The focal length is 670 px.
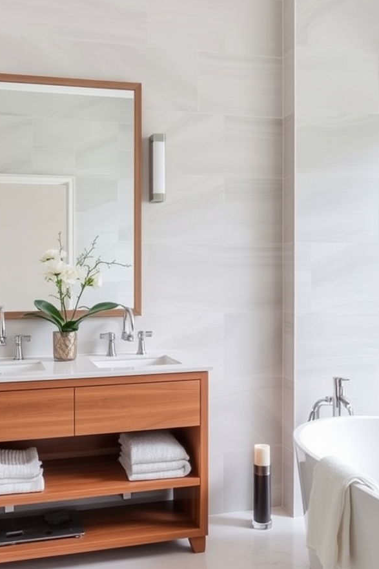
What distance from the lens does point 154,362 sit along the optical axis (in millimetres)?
3091

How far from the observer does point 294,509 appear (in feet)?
10.7

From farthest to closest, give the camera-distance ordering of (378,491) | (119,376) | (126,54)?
(126,54) > (119,376) > (378,491)

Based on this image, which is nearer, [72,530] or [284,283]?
[72,530]

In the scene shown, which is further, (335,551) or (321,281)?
(321,281)

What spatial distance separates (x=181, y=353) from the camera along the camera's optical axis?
3165 millimetres

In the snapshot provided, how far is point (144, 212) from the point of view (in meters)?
3.17

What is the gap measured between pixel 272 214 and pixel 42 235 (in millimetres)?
1140

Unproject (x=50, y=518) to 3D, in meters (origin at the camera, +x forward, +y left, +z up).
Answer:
(2.89, 0.60, -1.02)

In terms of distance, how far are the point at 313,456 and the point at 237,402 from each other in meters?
0.88

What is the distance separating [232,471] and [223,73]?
6.39 feet

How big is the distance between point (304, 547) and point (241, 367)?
0.88 m

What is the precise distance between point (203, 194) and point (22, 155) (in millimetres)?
862

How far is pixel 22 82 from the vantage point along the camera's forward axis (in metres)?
2.99

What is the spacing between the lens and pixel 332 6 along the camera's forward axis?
3.34m

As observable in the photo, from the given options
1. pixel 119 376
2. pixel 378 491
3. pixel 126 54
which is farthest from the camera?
pixel 126 54

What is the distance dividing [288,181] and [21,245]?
1315 mm

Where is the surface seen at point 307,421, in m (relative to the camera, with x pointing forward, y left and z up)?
(3.22, -0.57, -0.66)

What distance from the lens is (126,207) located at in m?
3.13

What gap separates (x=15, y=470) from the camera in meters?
2.58

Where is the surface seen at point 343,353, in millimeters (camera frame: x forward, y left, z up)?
(3337, -763, -344)

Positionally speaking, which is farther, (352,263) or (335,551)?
(352,263)

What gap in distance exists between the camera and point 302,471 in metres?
2.61
